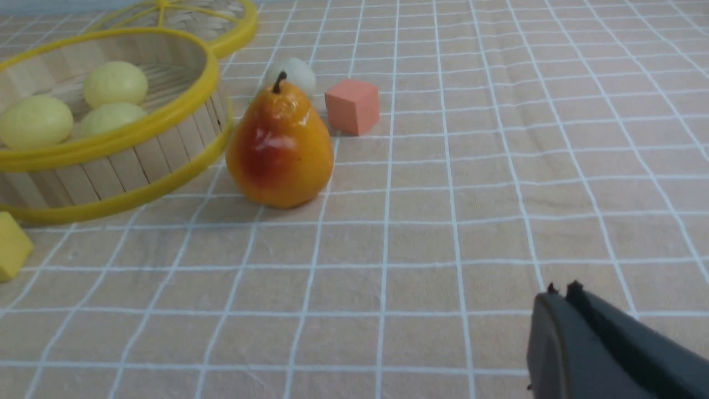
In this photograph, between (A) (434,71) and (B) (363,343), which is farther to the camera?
(A) (434,71)

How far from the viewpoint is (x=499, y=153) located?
1.371ft

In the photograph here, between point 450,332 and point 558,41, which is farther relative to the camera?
point 558,41

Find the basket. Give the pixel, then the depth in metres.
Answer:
(111, 160), 0.369 metres

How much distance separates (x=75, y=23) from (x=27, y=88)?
33.3 centimetres

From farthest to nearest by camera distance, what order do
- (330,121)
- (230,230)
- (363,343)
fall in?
(330,121), (230,230), (363,343)

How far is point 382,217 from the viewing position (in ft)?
1.21

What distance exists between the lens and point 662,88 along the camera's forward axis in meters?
0.47

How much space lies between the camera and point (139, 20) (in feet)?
2.04

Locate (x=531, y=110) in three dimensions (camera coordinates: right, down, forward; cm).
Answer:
(15.3, -9.1, 46.4)

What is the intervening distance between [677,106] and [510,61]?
164 millimetres

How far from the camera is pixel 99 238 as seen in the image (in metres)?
0.37

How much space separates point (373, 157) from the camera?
427 mm

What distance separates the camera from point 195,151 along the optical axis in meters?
0.42

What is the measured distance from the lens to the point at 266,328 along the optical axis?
300 millimetres

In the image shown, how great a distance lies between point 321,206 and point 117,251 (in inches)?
5.88

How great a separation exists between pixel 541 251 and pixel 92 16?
758mm

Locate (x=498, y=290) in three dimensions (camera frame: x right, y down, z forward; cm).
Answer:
(8.2, 5.0, 30.9)
